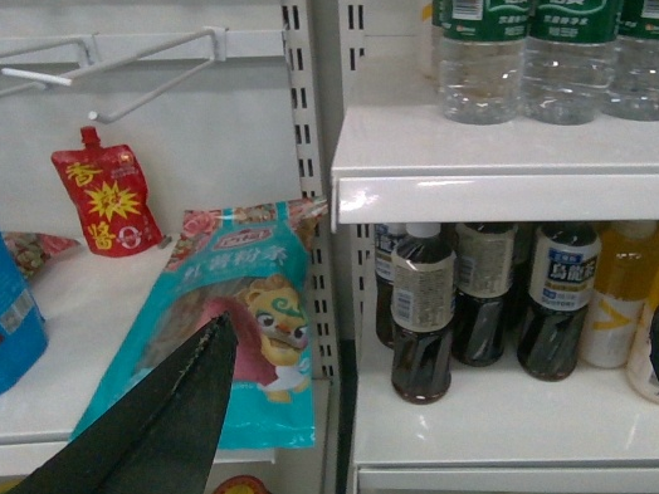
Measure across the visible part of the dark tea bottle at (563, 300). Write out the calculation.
Real size: about 5.4 cm
Endpoints: (530, 295), (586, 304)
Apparent size = sqrt((586 - 530)^2 + (304 - 295)^2) = 57 px
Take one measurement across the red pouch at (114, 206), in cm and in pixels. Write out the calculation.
Real size: about 17.4 cm
Endpoints: (81, 129), (134, 253)
Apparent size = sqrt((134 - 81)^2 + (253 - 129)^2) = 135 px
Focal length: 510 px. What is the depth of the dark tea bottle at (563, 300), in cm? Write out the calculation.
Distance = focal length * real size / apparent size = 510 * 5.4 / 57 = 48.3 cm
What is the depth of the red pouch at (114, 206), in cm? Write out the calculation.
Distance = focal length * real size / apparent size = 510 * 17.4 / 135 = 65.7 cm
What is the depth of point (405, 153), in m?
0.345
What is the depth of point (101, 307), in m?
0.586
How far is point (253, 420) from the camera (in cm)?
40.7
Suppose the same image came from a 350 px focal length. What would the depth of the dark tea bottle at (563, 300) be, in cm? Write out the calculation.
Distance = focal length * real size / apparent size = 350 * 5.4 / 57 = 33.2 cm
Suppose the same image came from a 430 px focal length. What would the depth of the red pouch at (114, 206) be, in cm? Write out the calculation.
Distance = focal length * real size / apparent size = 430 * 17.4 / 135 = 55.4 cm
